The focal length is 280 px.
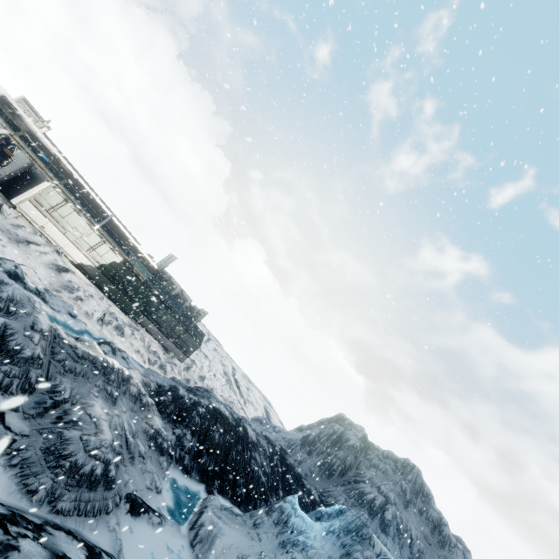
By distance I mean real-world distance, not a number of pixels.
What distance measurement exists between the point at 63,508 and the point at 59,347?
4.72m

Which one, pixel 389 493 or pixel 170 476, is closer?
pixel 170 476

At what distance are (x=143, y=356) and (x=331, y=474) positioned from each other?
22.5 meters

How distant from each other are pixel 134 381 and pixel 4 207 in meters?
15.1

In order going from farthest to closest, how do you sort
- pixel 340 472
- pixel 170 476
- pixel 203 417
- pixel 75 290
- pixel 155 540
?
1. pixel 340 472
2. pixel 75 290
3. pixel 203 417
4. pixel 170 476
5. pixel 155 540

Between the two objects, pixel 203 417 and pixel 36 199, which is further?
pixel 36 199

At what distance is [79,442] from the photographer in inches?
289

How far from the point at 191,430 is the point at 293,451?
20701 millimetres

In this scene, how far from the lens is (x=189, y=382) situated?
87.4 feet

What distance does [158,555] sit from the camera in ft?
26.0

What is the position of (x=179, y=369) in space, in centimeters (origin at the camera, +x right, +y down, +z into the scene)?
(-891, 805, 2489)

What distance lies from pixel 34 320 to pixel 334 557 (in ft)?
43.8

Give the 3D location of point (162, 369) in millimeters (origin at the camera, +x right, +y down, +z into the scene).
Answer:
(-9378, 7217, 22312)

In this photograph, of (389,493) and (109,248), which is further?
(389,493)

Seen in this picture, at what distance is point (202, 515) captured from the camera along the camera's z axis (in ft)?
33.3

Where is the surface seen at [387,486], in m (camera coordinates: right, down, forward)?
(9.82, 18.80, 25.44)

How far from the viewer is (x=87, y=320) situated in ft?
56.7

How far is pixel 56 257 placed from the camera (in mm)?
18438

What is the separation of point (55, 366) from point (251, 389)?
5435 cm

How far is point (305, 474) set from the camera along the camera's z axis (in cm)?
2864

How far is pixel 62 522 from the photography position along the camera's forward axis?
19.9 ft

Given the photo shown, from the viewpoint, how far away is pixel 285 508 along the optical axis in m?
12.1

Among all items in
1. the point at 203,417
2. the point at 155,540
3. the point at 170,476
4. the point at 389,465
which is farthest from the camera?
the point at 389,465
